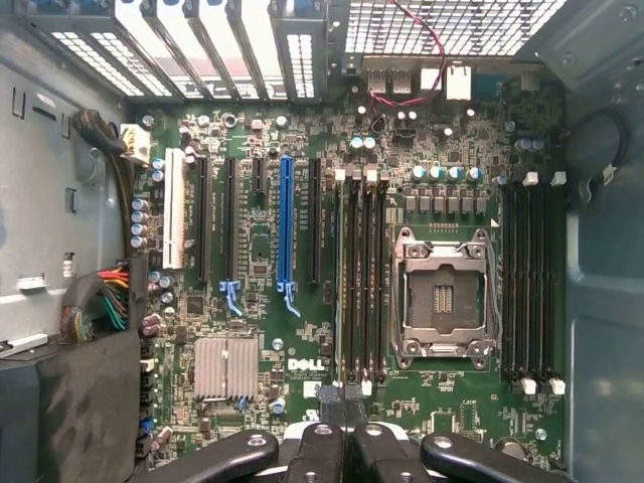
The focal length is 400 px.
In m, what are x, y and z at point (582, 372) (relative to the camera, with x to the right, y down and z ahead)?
(0.183, 0.089, 0.275)

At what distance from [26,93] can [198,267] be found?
0.141 metres

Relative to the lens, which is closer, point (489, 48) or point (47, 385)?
point (47, 385)

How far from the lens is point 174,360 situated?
0.293 meters

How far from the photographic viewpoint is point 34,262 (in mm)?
207

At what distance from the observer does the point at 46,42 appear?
209mm

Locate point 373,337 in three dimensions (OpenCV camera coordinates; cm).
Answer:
(3.9, 6.7, 29.1)

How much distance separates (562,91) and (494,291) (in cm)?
16.1

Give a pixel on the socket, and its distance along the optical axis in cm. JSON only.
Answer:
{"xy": [443, 298], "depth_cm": 29.1}

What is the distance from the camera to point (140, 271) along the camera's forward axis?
28.4cm

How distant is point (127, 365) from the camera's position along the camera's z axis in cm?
25.2

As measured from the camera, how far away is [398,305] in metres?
0.291

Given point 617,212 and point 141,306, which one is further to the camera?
point 141,306

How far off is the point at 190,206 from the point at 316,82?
0.128 meters

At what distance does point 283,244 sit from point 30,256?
0.489 feet

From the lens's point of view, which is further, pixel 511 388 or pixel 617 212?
pixel 511 388

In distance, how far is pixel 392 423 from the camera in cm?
29.1

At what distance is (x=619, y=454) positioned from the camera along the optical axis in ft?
0.790
